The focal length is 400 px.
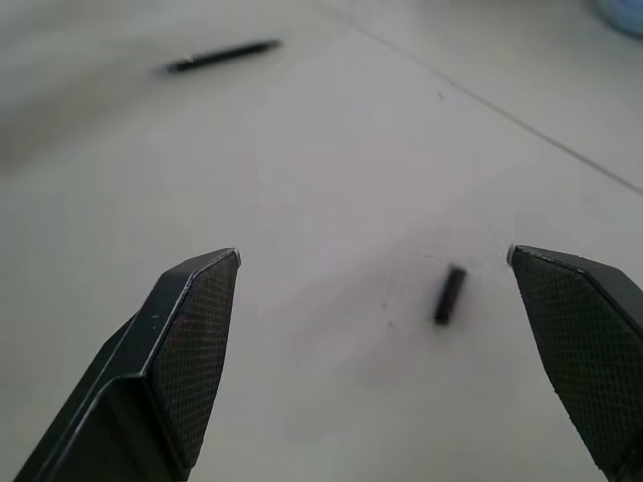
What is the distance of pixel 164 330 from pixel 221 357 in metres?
0.027

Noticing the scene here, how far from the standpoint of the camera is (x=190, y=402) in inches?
2.70

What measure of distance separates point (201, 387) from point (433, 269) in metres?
0.171

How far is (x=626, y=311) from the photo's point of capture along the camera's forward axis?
0.065 metres

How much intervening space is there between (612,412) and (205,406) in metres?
0.072

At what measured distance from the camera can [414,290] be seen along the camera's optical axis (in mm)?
213

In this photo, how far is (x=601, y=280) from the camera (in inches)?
2.85

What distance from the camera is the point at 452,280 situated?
0.213 m

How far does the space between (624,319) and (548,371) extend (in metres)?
0.027

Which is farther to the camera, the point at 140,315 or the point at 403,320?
the point at 403,320

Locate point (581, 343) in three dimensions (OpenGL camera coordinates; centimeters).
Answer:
(5.0, -2.0, -7.4)

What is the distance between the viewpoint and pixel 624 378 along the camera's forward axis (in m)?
0.063

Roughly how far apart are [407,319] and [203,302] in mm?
144

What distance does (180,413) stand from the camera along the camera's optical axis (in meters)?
0.065

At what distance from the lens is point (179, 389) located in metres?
0.065

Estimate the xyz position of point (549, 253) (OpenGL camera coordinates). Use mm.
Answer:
(54, -3, -90)

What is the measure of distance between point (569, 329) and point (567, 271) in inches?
0.45

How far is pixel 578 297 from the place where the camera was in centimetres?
7.5

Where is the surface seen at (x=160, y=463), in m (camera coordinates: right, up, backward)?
(-0.026, -0.037, -0.064)
